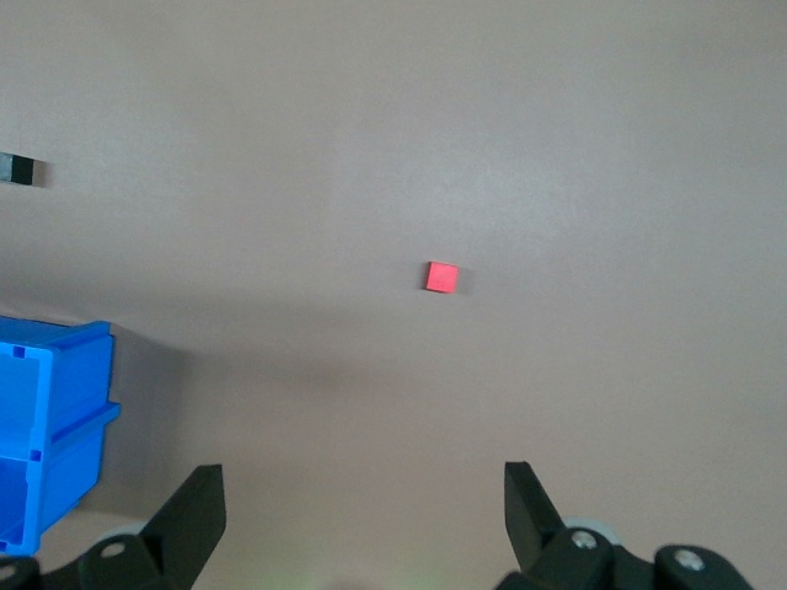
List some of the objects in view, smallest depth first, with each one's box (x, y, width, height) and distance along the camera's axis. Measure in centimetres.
blue plastic bin: [0, 317, 119, 239]; 54.0 cm
black block: [0, 152, 34, 34]; 61.7 cm
red cube: [425, 262, 34, 32]; 62.5 cm

